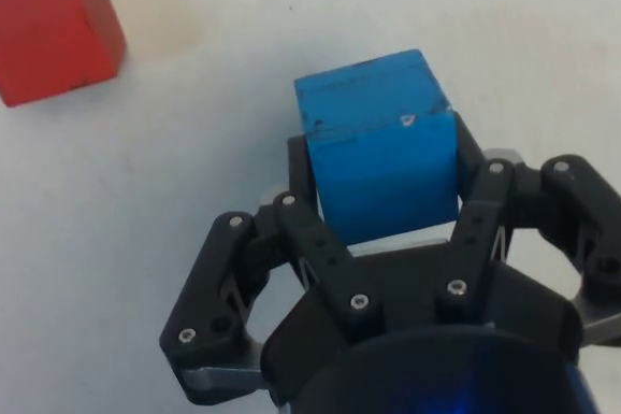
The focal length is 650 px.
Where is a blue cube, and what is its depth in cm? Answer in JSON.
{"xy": [381, 156], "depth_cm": 20.4}
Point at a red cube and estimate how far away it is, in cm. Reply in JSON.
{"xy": [40, 34], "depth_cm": 26.1}
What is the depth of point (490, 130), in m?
0.369
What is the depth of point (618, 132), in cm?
38.1
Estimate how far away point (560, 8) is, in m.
0.335
